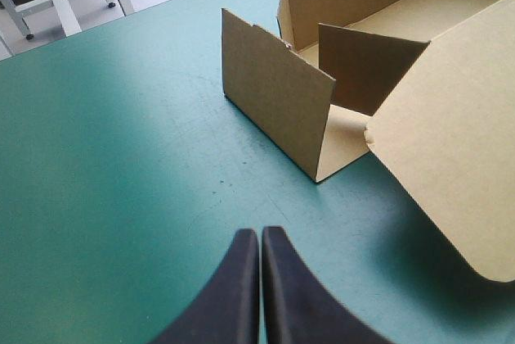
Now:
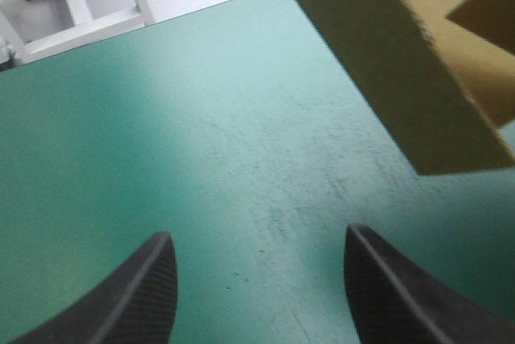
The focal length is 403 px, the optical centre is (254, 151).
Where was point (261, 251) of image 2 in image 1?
[244, 163]
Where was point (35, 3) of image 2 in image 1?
[35, 41]
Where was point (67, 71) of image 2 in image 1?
[65, 50]
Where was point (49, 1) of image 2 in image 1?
[48, 38]
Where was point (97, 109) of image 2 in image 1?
[93, 75]
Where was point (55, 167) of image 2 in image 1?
[55, 120]
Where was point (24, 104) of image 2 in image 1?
[26, 78]
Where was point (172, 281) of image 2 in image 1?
on the gripper
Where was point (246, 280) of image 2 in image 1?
[231, 185]
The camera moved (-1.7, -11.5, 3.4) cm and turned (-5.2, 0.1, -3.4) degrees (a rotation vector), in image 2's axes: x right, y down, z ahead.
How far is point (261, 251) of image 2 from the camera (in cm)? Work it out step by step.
Same point in image 1: (244, 163)
Lens distortion: small
With the camera's turn undone = (244, 163) rotated by (5.2, -0.1, 3.4) degrees = (244, 126)
Disparity in y = 126 - 251 = -125 px
Pixels from centre = 126 - 151 = -25 px
Depth = (focal length × move down - pixels from centre × move ahead) / disparity = (403 × (-11.5) - (-25) × 3.4) / (-125) = (-4634.5 - (-85)) / (-125) = -4549.5 / (-125) = 36.4 cm
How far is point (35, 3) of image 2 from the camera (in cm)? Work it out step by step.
Same point in image 1: (35, 41)
Lens distortion: small
With the camera's turn undone = (35, 41) rotated by (5.2, -0.1, 3.4) degrees = (35, -13)
Disparity in y = -13 - 3 = -16 px
Pixels from centre = -13 - 151 = -164 px
Depth = (focal length × move down - pixels from centre × move ahead) / disparity = (403 × (-11.5) - (-164) × 3.4) / (-16) = (-4634.5 - (-557.6)) / (-16) = -4076.9 / (-16) = 254.8 cm
